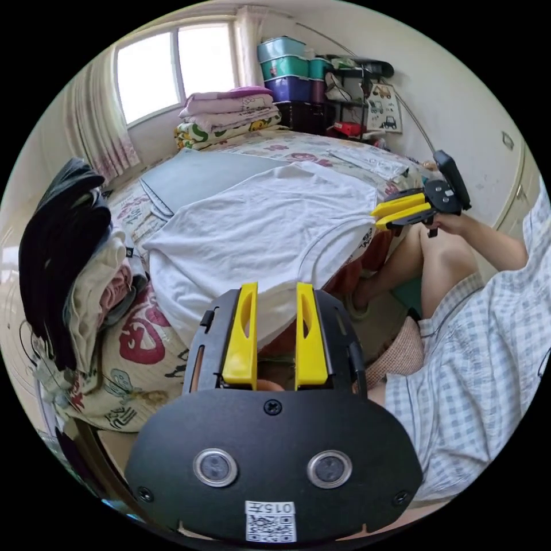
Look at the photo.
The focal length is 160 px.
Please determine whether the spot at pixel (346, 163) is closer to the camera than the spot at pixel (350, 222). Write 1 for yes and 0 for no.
0

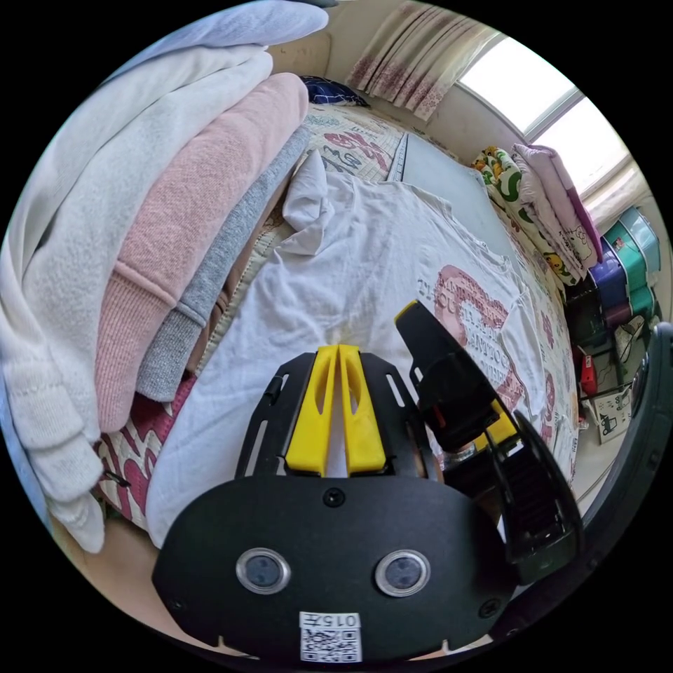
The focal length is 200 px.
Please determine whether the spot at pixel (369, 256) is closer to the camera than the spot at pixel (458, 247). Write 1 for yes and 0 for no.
1

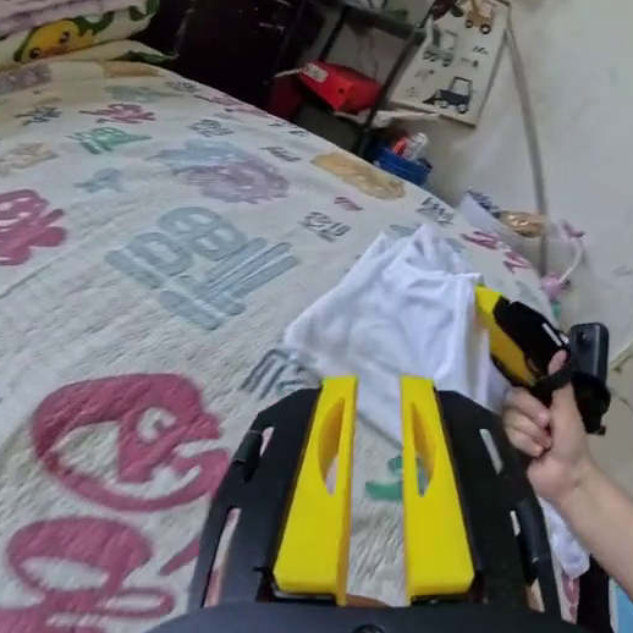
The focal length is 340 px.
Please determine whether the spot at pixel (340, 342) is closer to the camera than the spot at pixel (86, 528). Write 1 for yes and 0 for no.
0

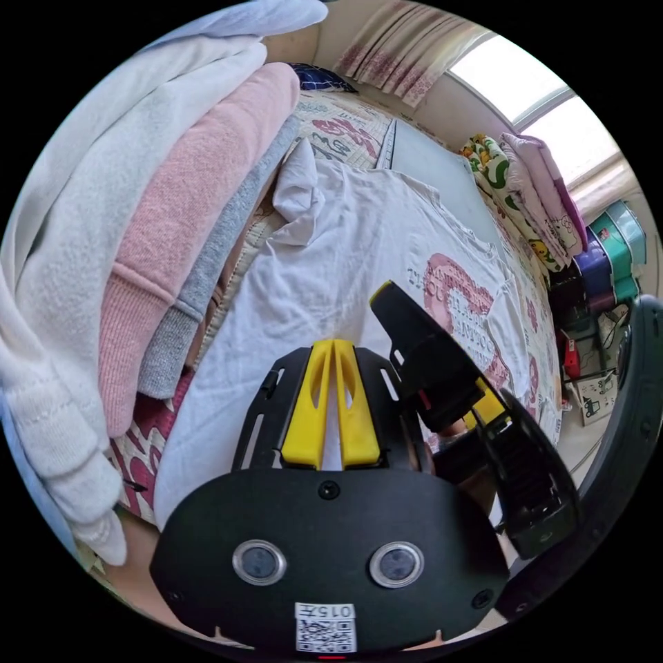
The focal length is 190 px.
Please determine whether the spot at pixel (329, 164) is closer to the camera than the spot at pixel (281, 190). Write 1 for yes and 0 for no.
0

